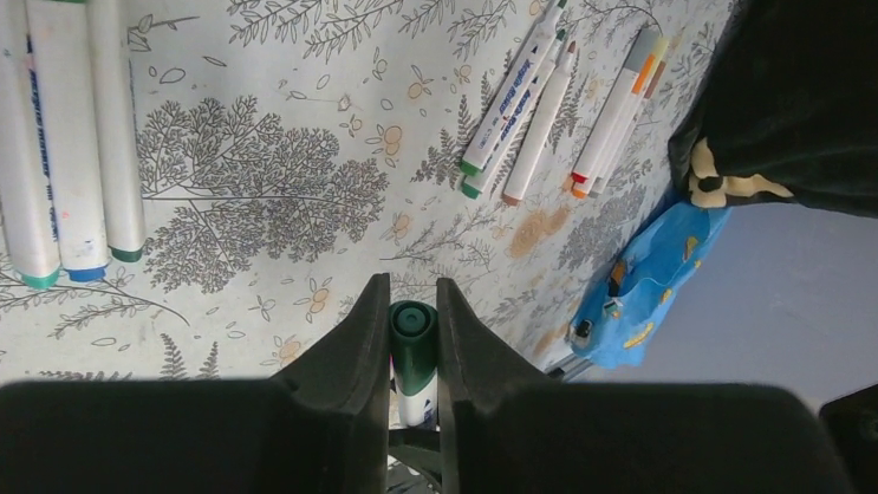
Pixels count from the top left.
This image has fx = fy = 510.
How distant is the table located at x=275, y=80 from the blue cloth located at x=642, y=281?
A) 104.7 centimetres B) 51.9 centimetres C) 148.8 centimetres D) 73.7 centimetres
B)
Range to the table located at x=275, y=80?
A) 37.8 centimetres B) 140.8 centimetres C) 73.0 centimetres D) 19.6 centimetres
D)
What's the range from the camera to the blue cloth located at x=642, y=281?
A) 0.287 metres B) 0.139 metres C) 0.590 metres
C)
